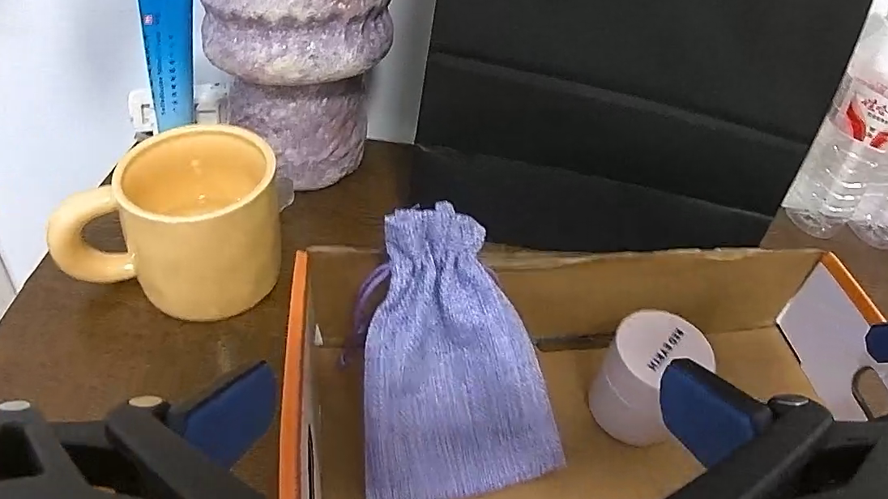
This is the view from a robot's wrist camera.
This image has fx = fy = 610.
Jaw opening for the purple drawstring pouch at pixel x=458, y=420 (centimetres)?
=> 7.5 centimetres.
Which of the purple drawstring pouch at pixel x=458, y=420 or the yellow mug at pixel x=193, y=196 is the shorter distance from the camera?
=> The purple drawstring pouch.
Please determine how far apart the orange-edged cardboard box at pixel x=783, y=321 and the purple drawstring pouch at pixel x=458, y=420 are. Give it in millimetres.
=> 257 millimetres.
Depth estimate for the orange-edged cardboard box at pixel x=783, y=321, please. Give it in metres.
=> 0.384 metres.
